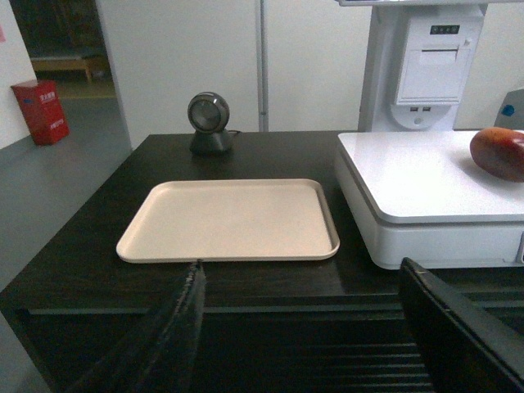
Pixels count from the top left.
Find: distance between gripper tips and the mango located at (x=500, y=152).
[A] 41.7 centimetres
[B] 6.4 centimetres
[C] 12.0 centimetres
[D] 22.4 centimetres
[A] 41.7 centimetres
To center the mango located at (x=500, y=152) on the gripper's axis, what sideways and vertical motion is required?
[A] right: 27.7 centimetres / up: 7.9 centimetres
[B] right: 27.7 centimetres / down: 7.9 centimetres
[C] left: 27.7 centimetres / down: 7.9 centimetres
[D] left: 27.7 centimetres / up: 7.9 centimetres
[B] right: 27.7 centimetres / down: 7.9 centimetres
